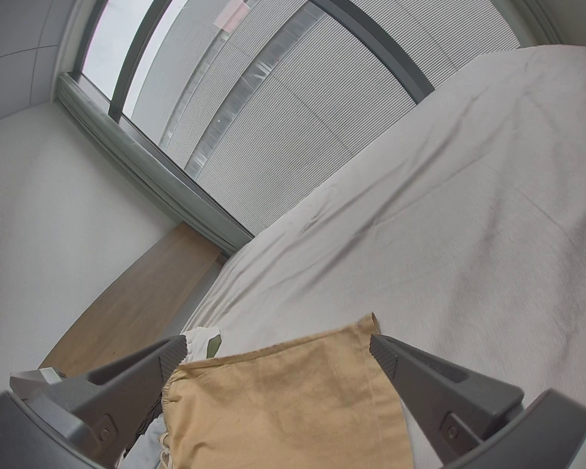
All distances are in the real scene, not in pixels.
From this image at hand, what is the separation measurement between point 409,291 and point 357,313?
2.79 inches

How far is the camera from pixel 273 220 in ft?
4.396

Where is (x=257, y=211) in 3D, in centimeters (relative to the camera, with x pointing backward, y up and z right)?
(-134.7, 15.7, -24.3)

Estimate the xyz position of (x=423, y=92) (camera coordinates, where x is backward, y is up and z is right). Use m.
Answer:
(-0.697, 0.653, 0.611)

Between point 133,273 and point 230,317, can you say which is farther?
point 133,273

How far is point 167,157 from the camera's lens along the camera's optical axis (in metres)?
1.248

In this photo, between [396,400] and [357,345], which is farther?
[357,345]

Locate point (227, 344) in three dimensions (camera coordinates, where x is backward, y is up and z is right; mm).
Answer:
(-441, -280, -162)

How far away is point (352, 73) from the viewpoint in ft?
2.660

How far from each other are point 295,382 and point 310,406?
0.144 feet

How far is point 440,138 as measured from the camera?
36.8 centimetres

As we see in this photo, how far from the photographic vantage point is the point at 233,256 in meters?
1.341

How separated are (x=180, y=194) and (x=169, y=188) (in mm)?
93

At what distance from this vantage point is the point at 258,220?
1381 millimetres

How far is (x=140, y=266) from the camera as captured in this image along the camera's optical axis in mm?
977

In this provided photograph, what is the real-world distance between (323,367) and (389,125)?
1102mm

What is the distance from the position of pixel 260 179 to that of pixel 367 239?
1013 mm

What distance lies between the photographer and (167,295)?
3.285ft

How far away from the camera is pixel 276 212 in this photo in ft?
4.318

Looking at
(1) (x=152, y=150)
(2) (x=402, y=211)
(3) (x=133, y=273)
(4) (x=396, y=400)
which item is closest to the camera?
(4) (x=396, y=400)

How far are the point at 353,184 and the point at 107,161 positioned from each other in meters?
1.832

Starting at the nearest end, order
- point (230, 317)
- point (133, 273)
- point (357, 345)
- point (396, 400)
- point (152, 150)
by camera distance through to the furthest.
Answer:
point (396, 400) → point (357, 345) → point (230, 317) → point (133, 273) → point (152, 150)

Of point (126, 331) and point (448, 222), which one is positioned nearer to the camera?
point (448, 222)
